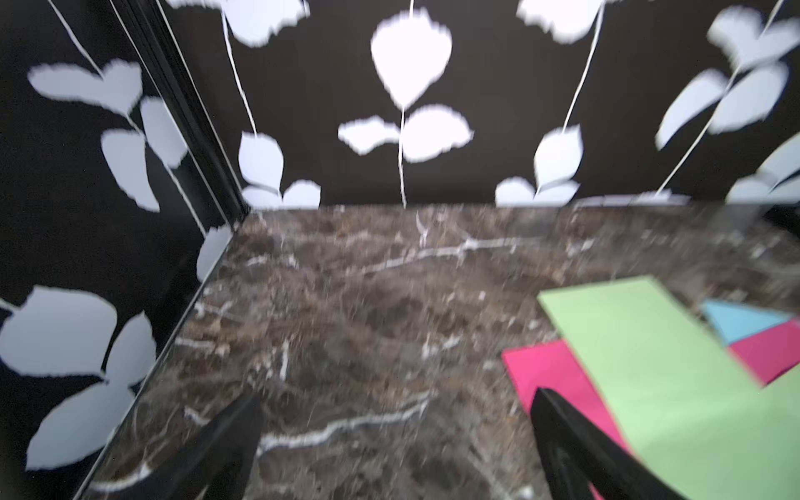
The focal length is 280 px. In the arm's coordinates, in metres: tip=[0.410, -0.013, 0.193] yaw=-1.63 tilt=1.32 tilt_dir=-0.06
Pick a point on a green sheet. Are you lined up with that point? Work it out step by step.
Green sheet: pixel (712, 431)
Where the gripper would land, going straight down: below the picture
Gap right in the picture ~ 0.269 m
Gap up in the picture ~ 0.040 m
Picture right, in the arm's axes = (cos(yaw), sin(yaw)) = (cos(-1.63), sin(-1.63)) = (-0.059, -0.998)
Picture up, in the arm's axes = (-sin(yaw), cos(yaw)) = (0.998, -0.059)
Move = gap right * picture right + gap up * picture up = 0.269 * (-0.059, -0.998) + 0.040 * (0.998, -0.059) = (0.024, -0.271) m
Target = tip + move = (0.410, -0.013) + (0.024, -0.271) = (0.434, -0.284) m
Distance to move = sqrt(0.024**2 + (-0.271)**2) = 0.272 m
Lined up (within 0.02 m)? 0.272 >= 0.02, so no
